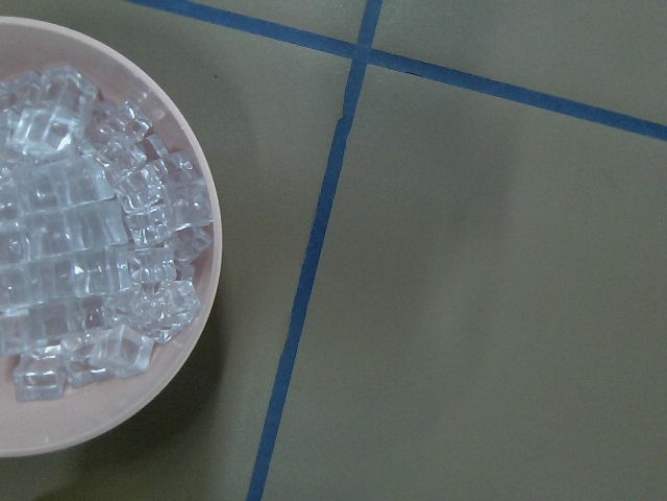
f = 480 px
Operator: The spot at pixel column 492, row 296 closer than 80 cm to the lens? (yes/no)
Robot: Yes.
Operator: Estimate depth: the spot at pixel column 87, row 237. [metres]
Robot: 0.258 m.
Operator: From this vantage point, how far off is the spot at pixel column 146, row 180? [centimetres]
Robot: 26.3 cm.
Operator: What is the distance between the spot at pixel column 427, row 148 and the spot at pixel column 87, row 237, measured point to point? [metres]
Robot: 0.214 m.
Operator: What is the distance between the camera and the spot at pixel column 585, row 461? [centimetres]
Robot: 33.6 cm.
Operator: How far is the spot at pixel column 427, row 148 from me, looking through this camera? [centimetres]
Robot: 32.3 cm.
